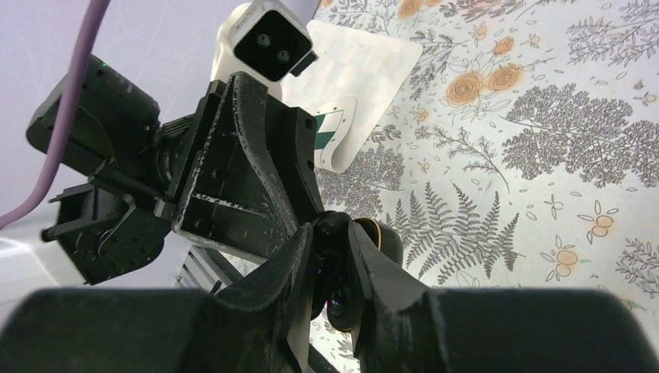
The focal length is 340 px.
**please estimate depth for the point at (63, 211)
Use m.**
0.256 m.

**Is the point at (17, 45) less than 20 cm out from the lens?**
Nope.

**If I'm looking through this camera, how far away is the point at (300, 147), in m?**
0.220 m.

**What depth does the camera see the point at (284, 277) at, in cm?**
8.7 cm.

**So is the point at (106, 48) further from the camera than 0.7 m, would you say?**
Nope.

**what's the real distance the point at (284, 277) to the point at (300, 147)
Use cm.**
14.2 cm.

